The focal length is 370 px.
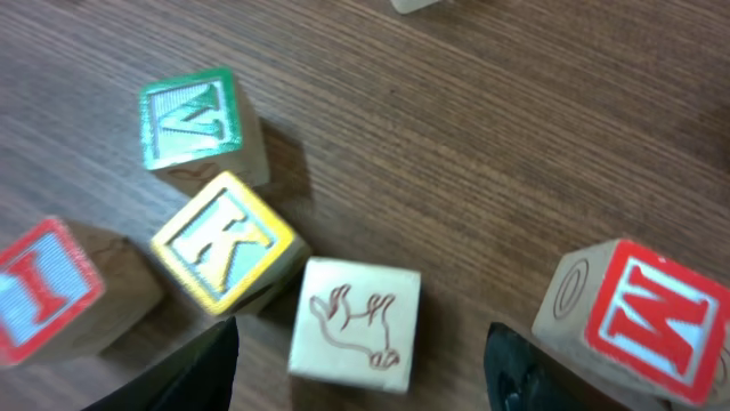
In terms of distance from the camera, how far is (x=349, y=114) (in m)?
0.14

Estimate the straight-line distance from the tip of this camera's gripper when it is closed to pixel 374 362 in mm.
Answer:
6

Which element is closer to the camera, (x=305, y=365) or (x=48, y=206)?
(x=305, y=365)

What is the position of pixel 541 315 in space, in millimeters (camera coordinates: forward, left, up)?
(116, -57, -35)

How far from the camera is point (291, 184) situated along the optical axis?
5.31 inches

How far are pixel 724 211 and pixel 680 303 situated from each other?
6.2 centimetres

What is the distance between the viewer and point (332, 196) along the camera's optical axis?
0.13m

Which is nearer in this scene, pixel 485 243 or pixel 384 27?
pixel 485 243

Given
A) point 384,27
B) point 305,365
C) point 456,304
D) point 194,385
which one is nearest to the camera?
point 194,385

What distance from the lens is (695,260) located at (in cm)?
12.2

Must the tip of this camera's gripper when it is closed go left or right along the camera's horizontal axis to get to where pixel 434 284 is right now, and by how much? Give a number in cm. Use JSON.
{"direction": "right", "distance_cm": 2.4}

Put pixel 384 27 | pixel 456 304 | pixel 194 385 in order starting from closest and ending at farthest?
1. pixel 194 385
2. pixel 456 304
3. pixel 384 27

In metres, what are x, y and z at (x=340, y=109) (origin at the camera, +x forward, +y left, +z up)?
(0.143, 0.008, 0.037)

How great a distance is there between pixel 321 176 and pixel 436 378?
7.8cm

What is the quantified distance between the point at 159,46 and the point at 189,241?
0.10 m

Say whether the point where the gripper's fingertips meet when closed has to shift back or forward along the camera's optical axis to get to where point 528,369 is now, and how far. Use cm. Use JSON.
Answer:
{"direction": "back", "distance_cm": 2.4}

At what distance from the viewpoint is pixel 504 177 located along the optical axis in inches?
5.23

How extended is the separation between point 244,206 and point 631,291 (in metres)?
0.10

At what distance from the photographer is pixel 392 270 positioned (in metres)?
0.10

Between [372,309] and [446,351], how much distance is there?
40 mm

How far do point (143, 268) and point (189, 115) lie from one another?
5.6 cm

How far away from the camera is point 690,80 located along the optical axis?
141 mm

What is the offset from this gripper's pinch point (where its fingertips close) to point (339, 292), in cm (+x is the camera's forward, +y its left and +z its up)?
(-0.1, 0.5, 1.2)

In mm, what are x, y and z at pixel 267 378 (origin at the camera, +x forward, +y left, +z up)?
(117, 30, -55)

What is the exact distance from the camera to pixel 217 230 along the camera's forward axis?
3.96 inches

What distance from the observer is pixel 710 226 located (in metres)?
0.12
